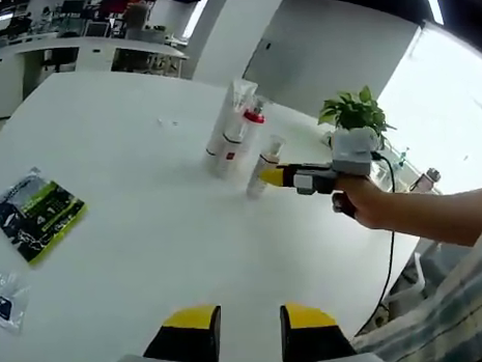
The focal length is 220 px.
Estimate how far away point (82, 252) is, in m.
0.196
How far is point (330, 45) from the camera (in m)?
2.226
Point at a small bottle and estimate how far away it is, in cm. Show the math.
Pixel: (268, 160)
Edge pixels: (249, 197), (280, 137)
Size in pixels = √((280 - 249)² + (197 - 137)²) = 68 px
Physical size ≈ 12.4 cm
Depth = focal length · physical size / size in pixels = 220 · 12.4 / 68 = 40.1 cm
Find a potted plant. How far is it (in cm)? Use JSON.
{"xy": [351, 111], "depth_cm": 89.1}
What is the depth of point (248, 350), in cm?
20.1
